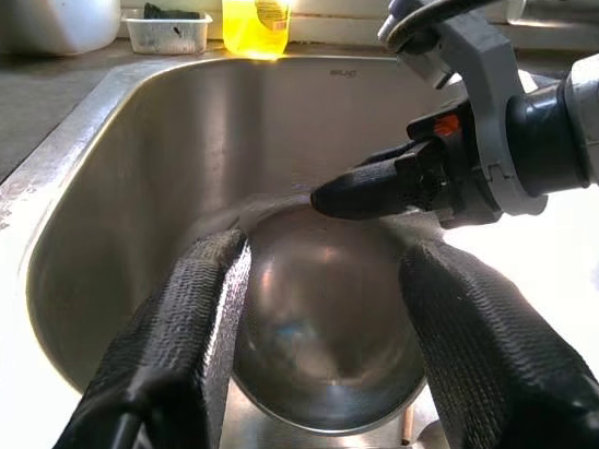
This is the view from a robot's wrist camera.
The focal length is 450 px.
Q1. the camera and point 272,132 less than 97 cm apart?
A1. yes

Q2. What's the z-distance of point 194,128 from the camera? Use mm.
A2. 443 mm

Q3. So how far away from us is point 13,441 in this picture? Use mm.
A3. 97 mm

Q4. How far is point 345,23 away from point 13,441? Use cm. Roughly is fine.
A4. 54 cm

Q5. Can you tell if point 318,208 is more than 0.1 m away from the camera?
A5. yes

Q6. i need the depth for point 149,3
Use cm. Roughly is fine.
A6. 49 cm

